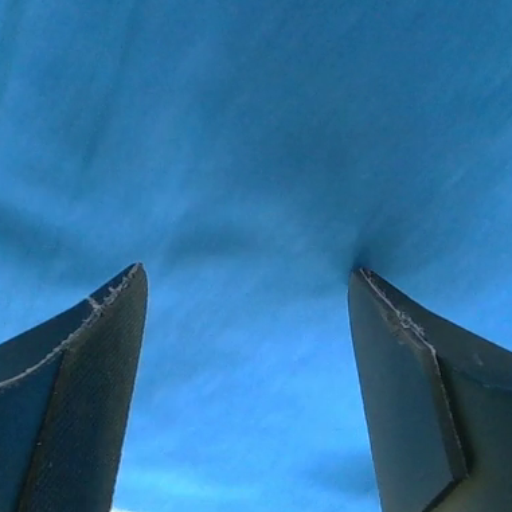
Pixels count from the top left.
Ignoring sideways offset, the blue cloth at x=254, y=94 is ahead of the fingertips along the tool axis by 0.030 m.
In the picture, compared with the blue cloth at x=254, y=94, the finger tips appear lower.
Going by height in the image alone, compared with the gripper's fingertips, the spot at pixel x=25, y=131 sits higher.
